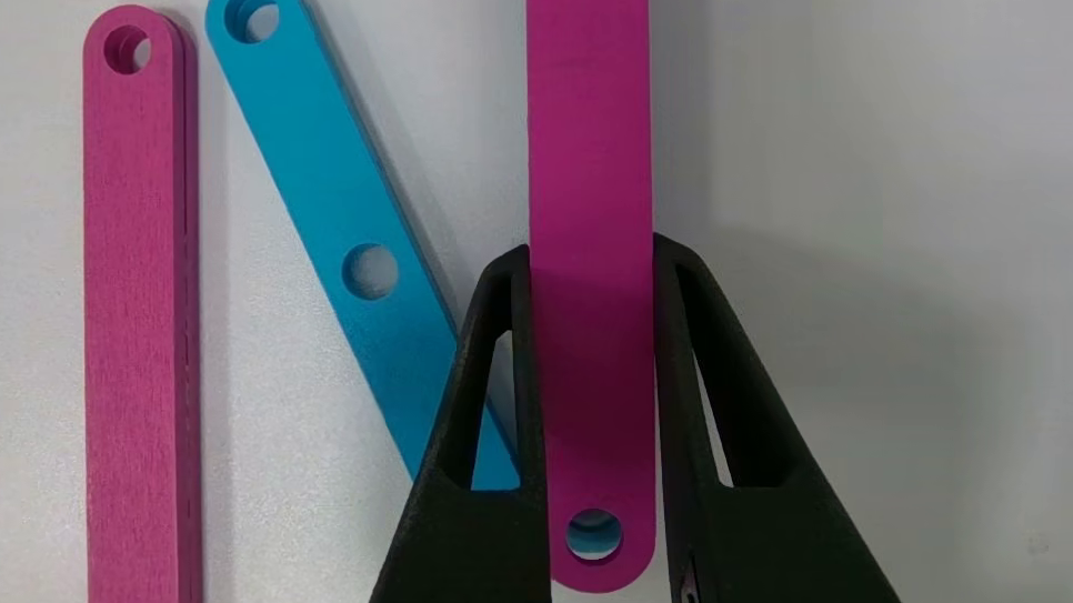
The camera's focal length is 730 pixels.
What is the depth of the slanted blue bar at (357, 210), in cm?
13.0
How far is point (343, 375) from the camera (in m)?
0.134
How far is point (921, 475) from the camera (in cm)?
12.4
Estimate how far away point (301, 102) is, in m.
0.129
